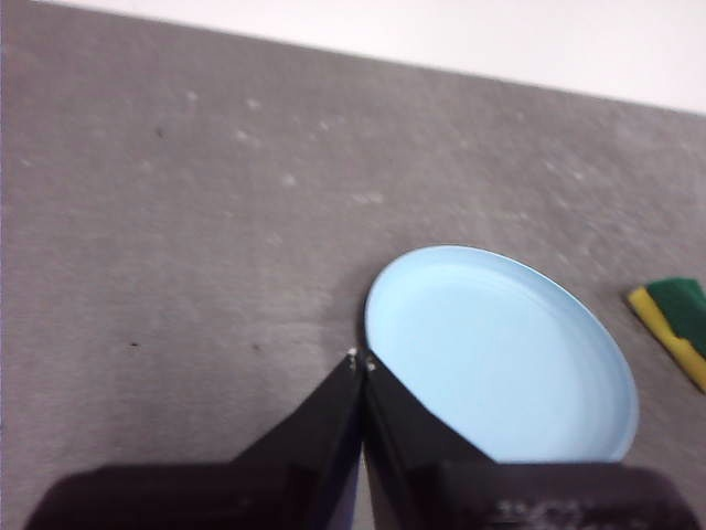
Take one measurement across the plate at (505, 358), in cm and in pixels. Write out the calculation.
Actual span ≈ 20.5 cm
Opposite edges: (388, 267), (626, 449)
Apparent span = sqrt((626 - 388)^2 + (449 - 267)^2) = 300 px
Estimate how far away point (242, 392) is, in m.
0.31
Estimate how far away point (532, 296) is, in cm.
43.1
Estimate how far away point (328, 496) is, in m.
0.08
